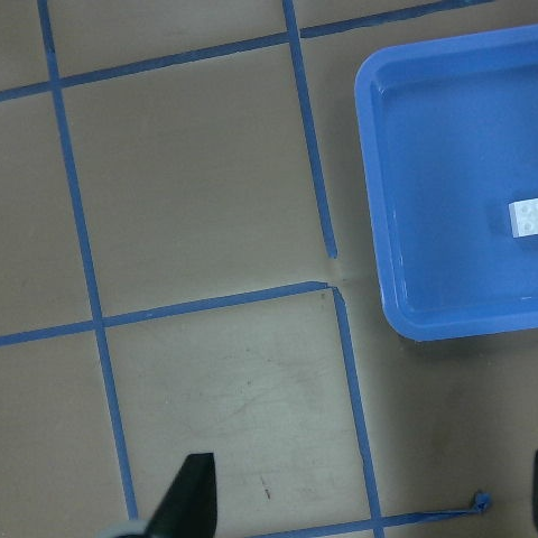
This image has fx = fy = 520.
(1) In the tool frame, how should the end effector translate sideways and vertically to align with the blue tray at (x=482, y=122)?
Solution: 125mm right and 162mm up
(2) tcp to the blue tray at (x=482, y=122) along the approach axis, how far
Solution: Approximately 349mm
